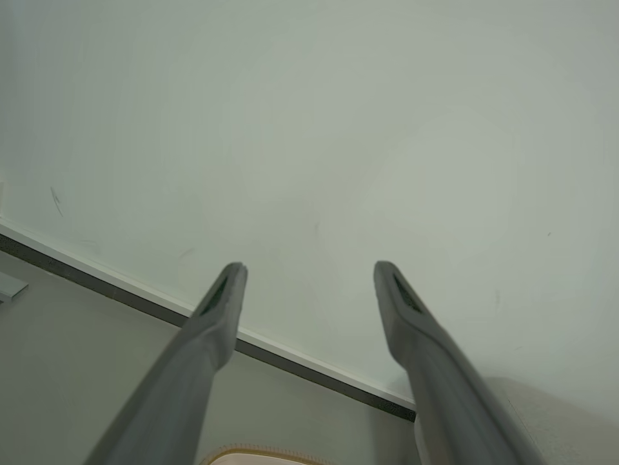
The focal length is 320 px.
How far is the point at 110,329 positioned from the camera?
2.042ft

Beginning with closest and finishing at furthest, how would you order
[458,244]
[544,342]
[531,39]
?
[531,39] < [458,244] < [544,342]

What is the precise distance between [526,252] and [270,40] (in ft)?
2.053

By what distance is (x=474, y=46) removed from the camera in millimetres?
488

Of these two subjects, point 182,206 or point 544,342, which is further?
point 544,342

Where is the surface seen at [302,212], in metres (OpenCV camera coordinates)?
(-0.014, -0.037, 0.605)

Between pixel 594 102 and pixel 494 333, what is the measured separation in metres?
0.506

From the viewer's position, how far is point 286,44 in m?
0.488

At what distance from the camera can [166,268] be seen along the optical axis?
65.8 cm

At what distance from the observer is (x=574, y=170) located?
1.870 feet

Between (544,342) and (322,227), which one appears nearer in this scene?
(322,227)

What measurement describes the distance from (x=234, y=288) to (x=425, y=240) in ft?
1.952

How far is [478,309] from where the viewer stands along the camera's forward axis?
2.306 ft

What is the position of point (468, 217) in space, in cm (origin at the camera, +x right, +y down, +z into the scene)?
(30.6, -2.9, 60.9)

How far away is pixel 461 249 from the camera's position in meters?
0.639

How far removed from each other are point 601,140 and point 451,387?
2.332ft

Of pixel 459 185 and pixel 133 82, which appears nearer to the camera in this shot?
pixel 133 82

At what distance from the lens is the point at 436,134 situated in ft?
1.789

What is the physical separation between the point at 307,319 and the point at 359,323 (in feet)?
0.399

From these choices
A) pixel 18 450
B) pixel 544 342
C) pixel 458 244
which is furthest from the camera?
pixel 544 342

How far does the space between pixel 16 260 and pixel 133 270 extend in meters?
0.246

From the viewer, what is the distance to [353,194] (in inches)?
23.21

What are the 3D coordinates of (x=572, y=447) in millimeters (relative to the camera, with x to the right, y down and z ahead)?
(442, 360, 494)
